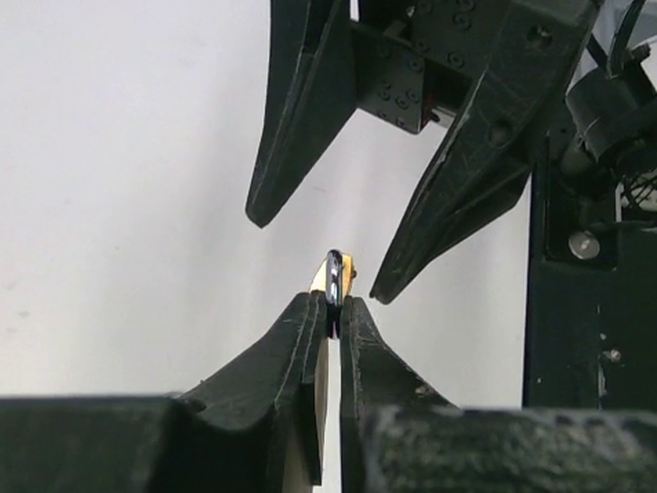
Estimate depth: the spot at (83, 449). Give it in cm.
about 3.3 cm
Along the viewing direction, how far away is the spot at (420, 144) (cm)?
about 55.7 cm
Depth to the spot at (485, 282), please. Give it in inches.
about 19.8 in
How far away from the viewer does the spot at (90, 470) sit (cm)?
about 3.3 cm
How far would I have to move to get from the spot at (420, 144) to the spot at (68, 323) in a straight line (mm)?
about 373 mm
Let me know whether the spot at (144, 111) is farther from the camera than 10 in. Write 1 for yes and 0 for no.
1
